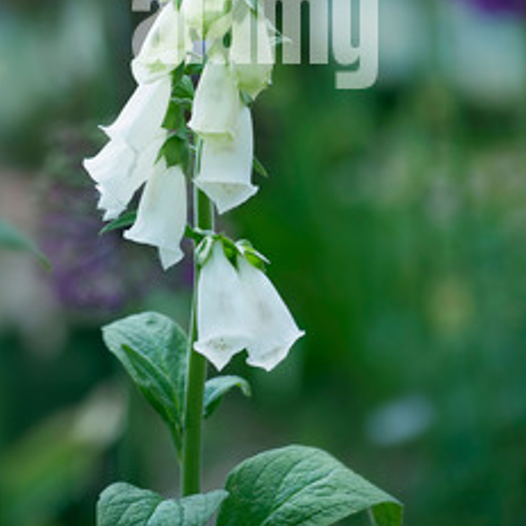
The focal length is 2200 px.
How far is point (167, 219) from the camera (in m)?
0.79
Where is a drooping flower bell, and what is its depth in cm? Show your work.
Location: (242, 313)
Edges: (210, 249), (272, 367)
Apparent size = sqrt((272 - 210)^2 + (367 - 249)^2) = 133 px
Real size ≈ 4.7 cm
Distance = focal length * real size / apparent size = 2200 * 4.7 / 133 = 77.7 cm
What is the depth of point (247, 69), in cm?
77.0
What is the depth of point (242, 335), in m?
0.77
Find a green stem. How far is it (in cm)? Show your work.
Location: (194, 379)
Edges: (190, 495), (201, 192)
Apparent size = sqrt((201 - 190)^2 + (495 - 192)^2) = 303 px
Real size ≈ 11.1 cm
Distance = focal length * real size / apparent size = 2200 * 11.1 / 303 = 80.6 cm
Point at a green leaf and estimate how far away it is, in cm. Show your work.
Location: (299, 497)
Edges: (228, 497), (399, 504)
Apparent size = sqrt((399 - 228)^2 + (504 - 497)^2) = 171 px
Real size ≈ 6.4 cm
Distance = focal length * real size / apparent size = 2200 * 6.4 / 171 = 82.3 cm
